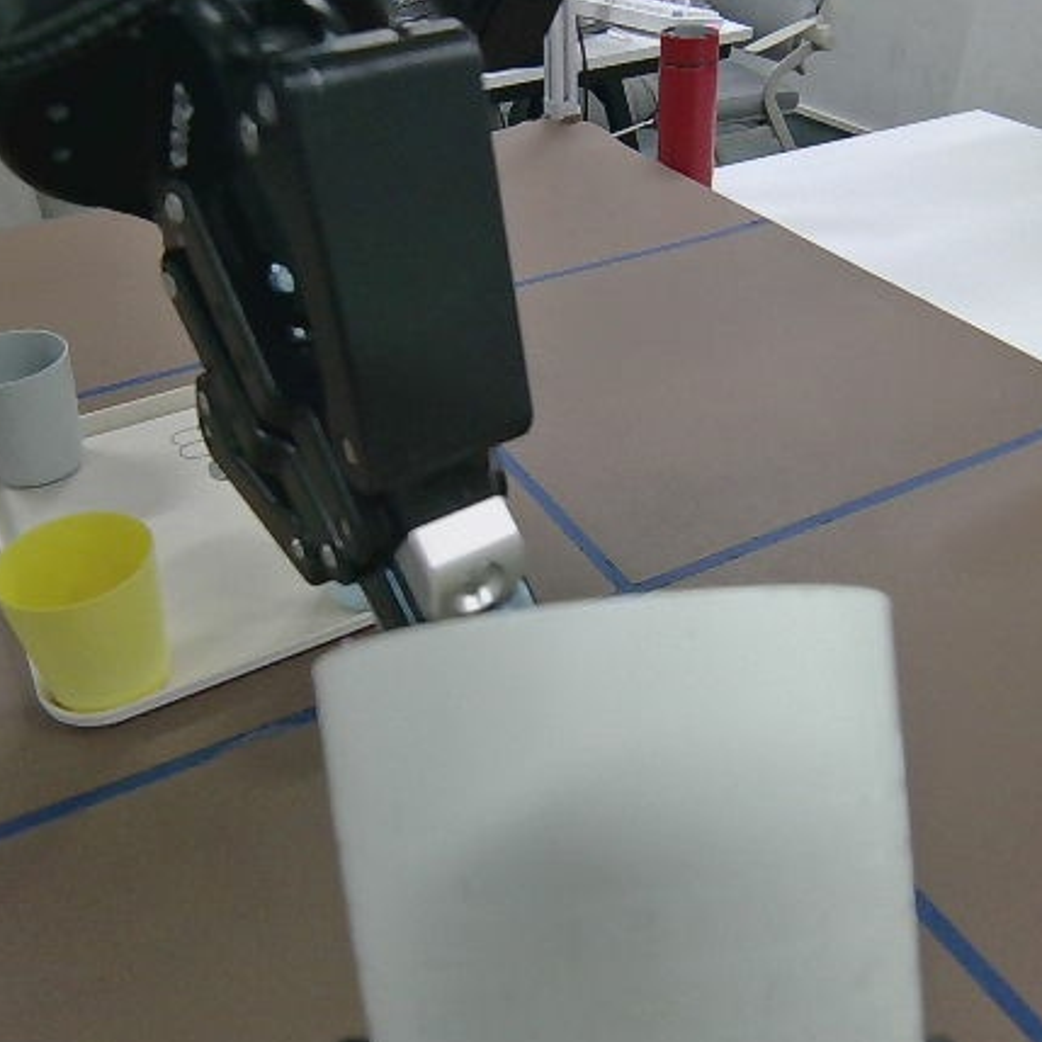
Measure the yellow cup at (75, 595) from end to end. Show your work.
Actual size ≈ 9.7 cm
Edges: (64, 518), (92, 710)
Size in pixels = sqrt((92 - 64)^2 + (710 - 518)^2) = 194 px
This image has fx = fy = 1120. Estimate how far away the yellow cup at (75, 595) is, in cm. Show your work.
Depth = focal length * actual size / size in pixels = 1120 * 9.7 / 194 = 56.0 cm
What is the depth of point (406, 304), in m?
0.176
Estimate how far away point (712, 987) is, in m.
0.110
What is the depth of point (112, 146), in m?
0.204
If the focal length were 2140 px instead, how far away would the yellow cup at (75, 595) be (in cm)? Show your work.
Depth = focal length * actual size / size in pixels = 2140 * 9.7 / 194 = 107.0 cm
